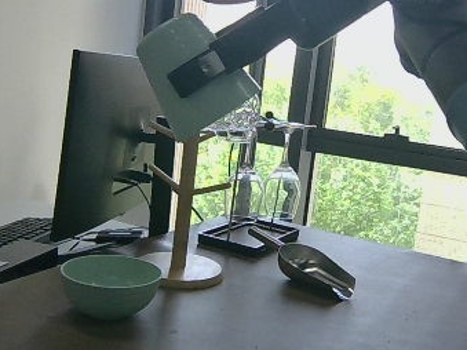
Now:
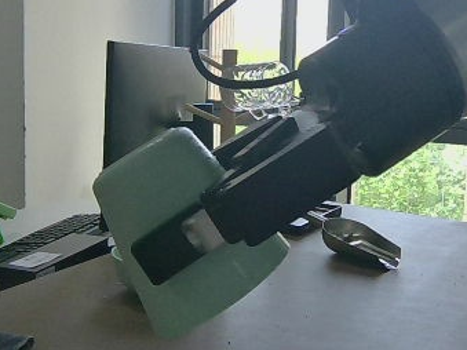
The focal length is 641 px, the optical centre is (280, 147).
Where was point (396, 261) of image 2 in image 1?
[349, 291]
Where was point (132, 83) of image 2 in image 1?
[96, 93]
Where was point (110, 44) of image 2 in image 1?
[76, 53]
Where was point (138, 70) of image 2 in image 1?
[103, 81]
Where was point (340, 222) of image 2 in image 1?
[297, 248]
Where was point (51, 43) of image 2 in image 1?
[14, 37]
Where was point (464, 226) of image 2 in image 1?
[417, 257]
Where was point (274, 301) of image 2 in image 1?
[225, 328]
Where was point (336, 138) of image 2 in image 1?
moved
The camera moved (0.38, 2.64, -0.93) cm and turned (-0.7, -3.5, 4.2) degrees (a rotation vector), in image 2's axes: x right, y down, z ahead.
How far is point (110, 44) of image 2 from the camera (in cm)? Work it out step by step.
Same point in image 1: (76, 53)
Lens distortion: small
Corrected for the turn = (76, 53) rotated by (0.7, 3.5, -4.2) degrees = (112, 60)
Shift in y = 60 - 44 = 16 px
Pixels from centre = 60 - 147 = -87 px
Depth = (focal length · move down - pixels from centre · move ahead) / shift = (641 · 2.64 - (-87) · (-0.93)) / 16 = (1692.24 - 80.91) / 16 = 1611.33 / 16 = 100.7 cm
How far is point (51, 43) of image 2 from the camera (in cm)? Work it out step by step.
Same point in image 1: (14, 37)
Lens distortion: small
Corrected for the turn = (14, 37) rotated by (0.7, 3.5, -4.2) degrees = (51, 50)
Shift in y = 50 - 43 = 7 px, too small to triangulate
Estimated depth ≈ 228.2 cm
